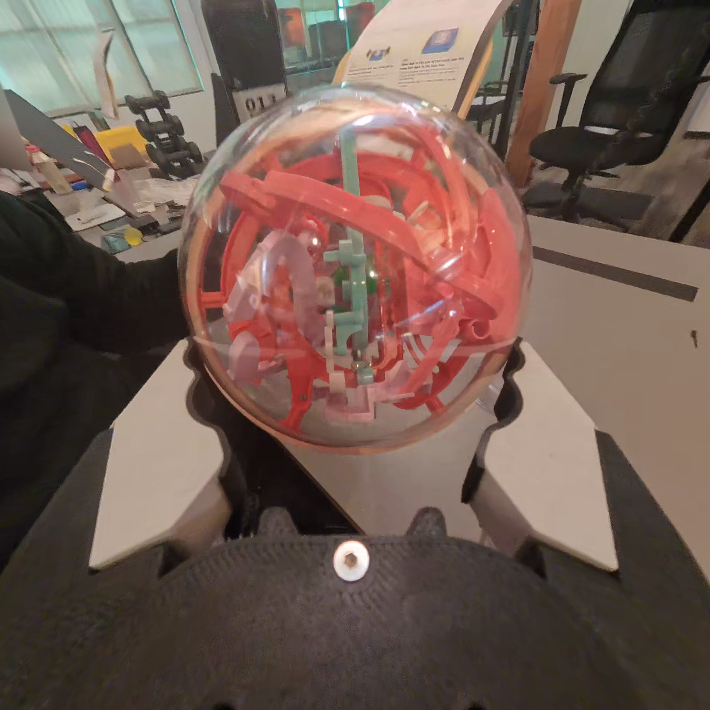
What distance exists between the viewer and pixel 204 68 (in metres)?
4.313

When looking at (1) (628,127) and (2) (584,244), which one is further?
(1) (628,127)

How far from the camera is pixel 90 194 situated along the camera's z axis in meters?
1.090

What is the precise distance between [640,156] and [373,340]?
220.3cm

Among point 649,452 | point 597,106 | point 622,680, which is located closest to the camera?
point 622,680

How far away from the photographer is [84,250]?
0.350m

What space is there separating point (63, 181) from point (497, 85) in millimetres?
2519

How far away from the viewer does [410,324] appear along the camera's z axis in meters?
0.105

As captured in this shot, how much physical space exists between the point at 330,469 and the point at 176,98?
5.969 meters

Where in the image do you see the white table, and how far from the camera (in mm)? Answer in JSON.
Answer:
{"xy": [595, 345], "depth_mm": 411}

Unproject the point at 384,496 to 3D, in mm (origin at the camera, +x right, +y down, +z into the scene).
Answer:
(30, 144, 303)

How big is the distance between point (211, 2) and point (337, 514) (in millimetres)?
397

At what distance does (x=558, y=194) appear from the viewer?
2.162 metres

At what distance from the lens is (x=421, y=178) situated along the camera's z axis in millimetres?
104

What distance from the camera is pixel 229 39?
19.1cm

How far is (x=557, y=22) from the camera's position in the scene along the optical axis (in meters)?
1.909

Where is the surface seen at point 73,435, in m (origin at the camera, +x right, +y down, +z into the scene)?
(-0.237, 0.067, 0.251)

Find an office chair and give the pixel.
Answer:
[599, 127]

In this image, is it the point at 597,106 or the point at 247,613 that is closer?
the point at 247,613
